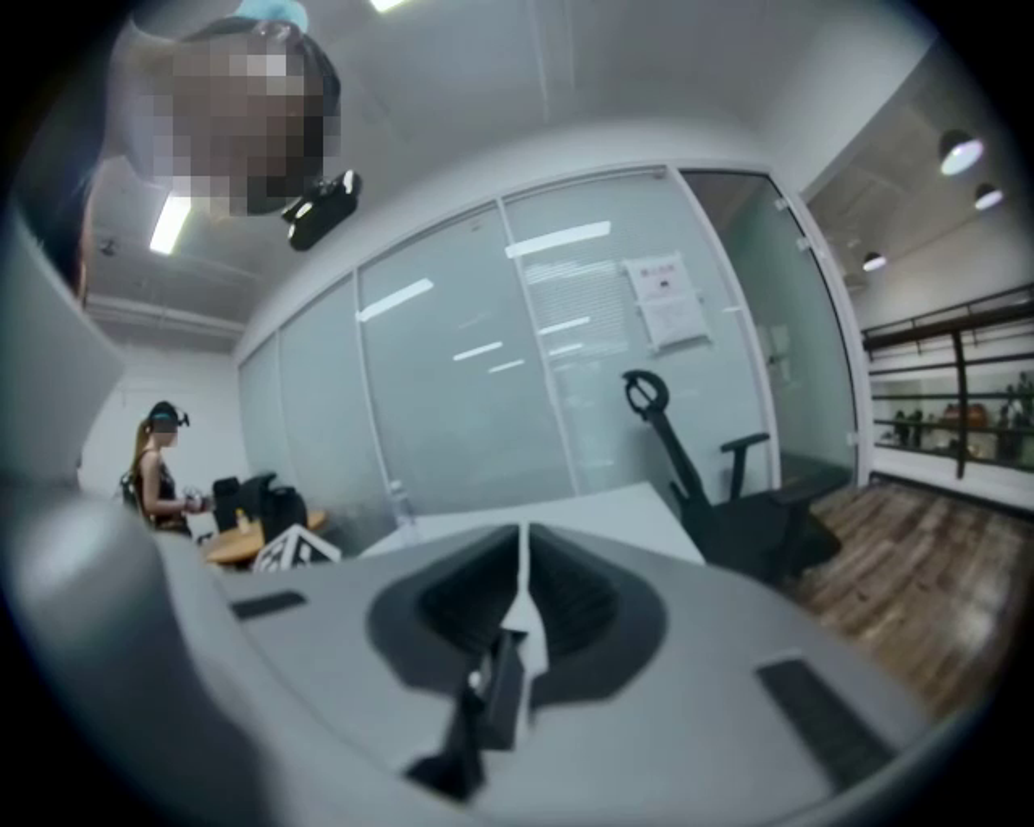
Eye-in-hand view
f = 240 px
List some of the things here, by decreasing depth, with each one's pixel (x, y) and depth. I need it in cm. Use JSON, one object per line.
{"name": "white paper sign", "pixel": [669, 304], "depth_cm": 104.6}
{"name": "clear plastic bottle", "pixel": [401, 506], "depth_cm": 69.3}

